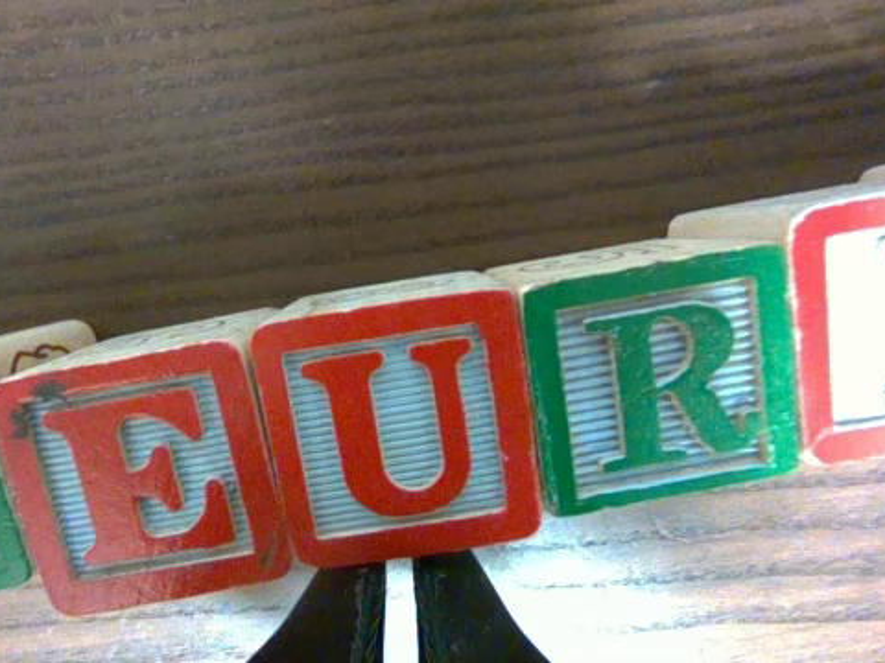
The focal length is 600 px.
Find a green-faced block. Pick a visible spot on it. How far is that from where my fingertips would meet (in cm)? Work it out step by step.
Where the fingertips would meet: at (389, 543), depth ≈ 9.5 cm
Green-faced block: at (659, 323), depth ≈ 6.7 cm
Ahead = object depth - fingertip depth = 6.7 - 9.5 = -2.8 cm
Right of the fingertips ≈ 3.0 cm
Down from the fingertips ≈ -3.5 cm
Distance = √(ahead² + right² + down²) = √((-2.8)² + 3.0² + (-3.5)²) = 5.4 cm
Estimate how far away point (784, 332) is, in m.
0.067
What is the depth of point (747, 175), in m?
0.093
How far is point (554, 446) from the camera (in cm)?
6.9
